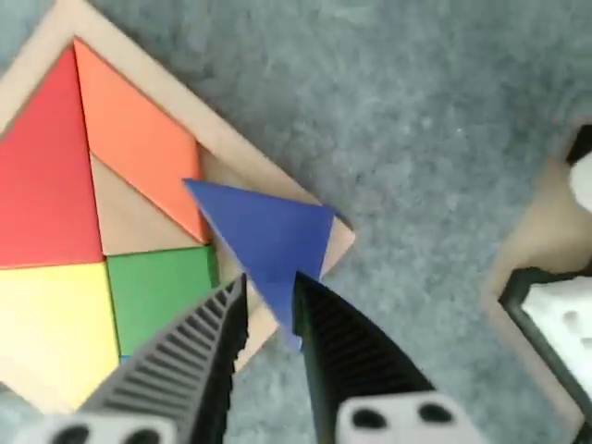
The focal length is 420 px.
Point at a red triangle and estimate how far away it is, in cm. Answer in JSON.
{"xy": [48, 210], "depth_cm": 12.9}
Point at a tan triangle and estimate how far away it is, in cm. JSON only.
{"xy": [134, 227], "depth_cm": 12.9}
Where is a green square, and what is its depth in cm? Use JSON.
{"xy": [154, 284], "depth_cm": 13.3}
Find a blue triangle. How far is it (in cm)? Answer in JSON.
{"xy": [276, 236], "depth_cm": 12.6}
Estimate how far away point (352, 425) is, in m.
0.070
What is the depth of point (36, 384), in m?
0.145
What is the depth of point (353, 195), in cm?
12.9
